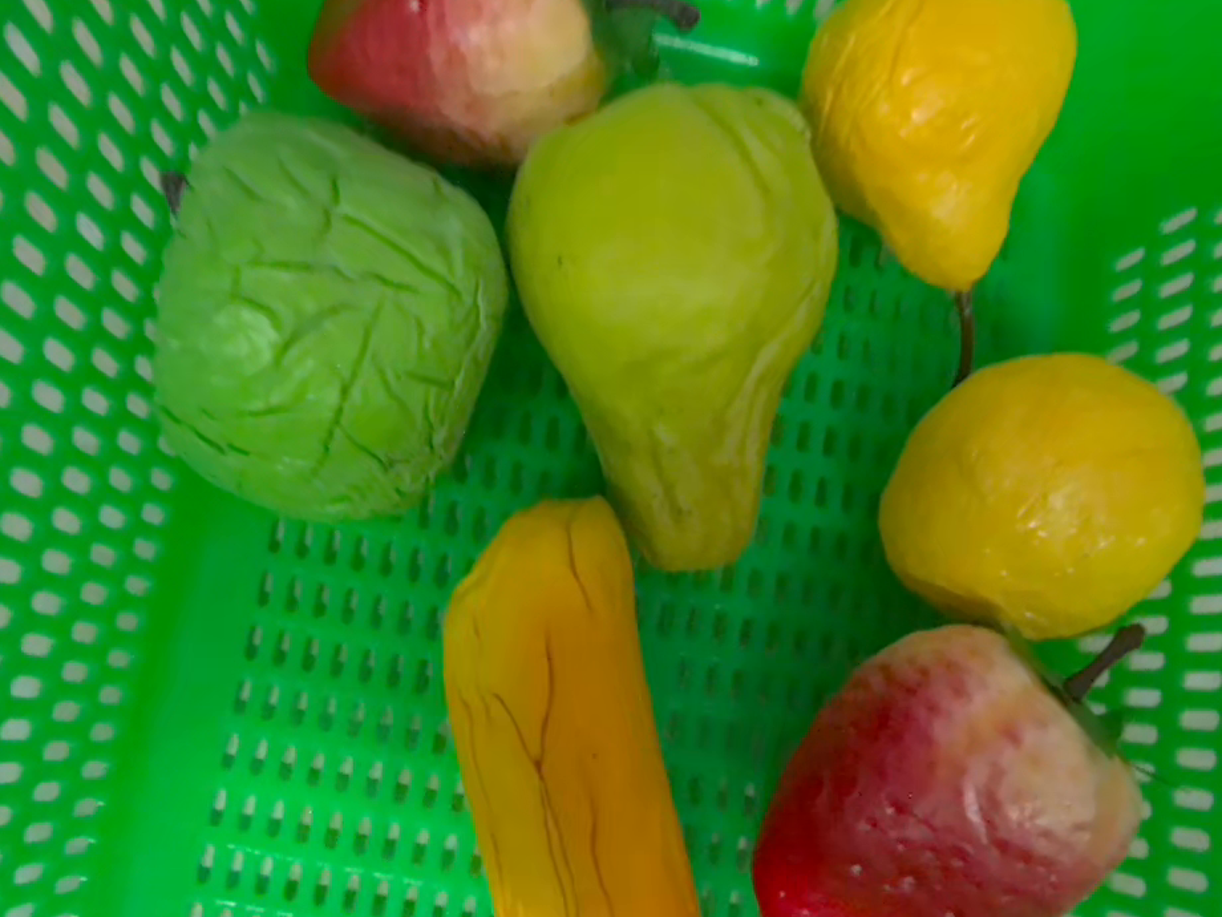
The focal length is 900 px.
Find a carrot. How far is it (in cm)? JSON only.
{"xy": [575, 828], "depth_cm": 16.5}
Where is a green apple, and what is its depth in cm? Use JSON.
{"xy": [326, 316], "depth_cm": 14.4}
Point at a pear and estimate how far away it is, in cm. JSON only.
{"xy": [671, 303], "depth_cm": 15.7}
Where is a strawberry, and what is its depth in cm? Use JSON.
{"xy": [941, 802], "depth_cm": 16.3}
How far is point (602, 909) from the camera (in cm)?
16.3
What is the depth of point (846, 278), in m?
0.221
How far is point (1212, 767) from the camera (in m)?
0.171
